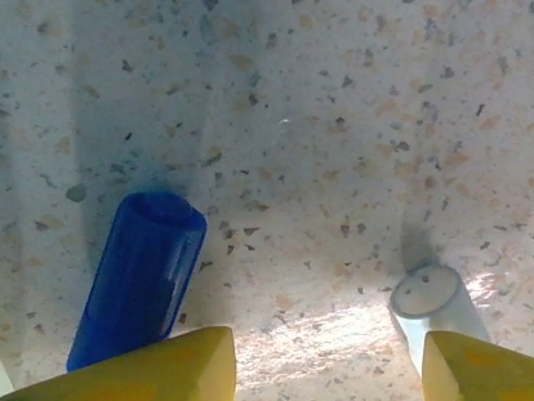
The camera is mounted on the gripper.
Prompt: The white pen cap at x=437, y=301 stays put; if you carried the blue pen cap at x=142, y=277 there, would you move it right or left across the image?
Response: right

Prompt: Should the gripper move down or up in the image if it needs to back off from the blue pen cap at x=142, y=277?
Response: down

